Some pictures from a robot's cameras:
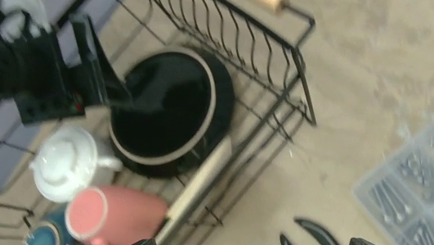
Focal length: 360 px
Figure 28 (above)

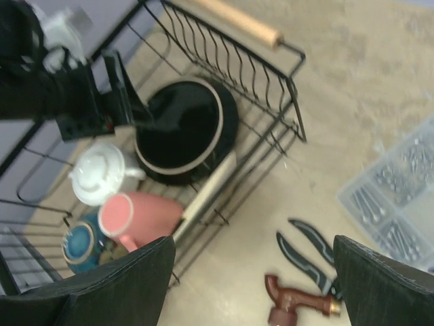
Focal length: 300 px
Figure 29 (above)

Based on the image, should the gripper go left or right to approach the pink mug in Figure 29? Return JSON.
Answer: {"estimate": "left"}
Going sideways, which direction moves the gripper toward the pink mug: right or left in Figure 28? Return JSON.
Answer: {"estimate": "left"}
